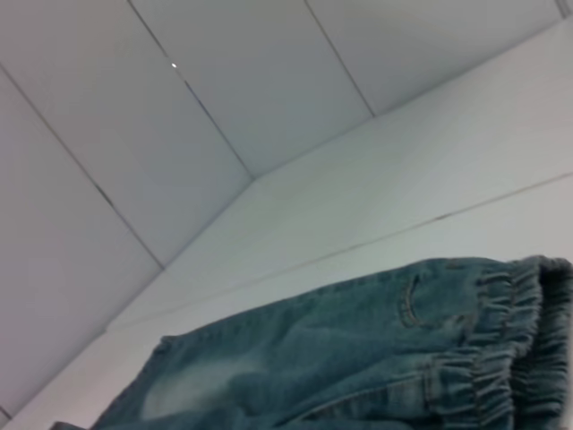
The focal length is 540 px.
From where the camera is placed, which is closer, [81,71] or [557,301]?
[557,301]

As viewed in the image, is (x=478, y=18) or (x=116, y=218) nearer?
(x=478, y=18)

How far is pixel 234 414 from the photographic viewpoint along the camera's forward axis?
0.41m

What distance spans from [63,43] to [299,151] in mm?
551

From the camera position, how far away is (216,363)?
0.56m

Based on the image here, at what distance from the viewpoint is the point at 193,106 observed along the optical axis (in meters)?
1.31

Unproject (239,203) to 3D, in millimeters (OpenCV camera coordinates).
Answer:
(-123, -30, 1271)

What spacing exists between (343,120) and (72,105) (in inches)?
22.04

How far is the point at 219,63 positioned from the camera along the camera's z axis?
1.25m

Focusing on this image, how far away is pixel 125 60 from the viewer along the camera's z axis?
1200 millimetres

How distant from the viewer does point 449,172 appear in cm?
63.5

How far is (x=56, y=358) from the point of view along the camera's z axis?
3.137 ft

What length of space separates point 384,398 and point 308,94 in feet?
3.18

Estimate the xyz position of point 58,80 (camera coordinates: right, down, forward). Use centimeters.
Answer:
(-46.0, -26.9, 108.1)

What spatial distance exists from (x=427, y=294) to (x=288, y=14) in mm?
884

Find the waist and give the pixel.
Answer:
[510, 340]

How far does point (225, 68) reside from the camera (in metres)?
1.25

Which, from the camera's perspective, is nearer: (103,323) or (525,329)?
(525,329)
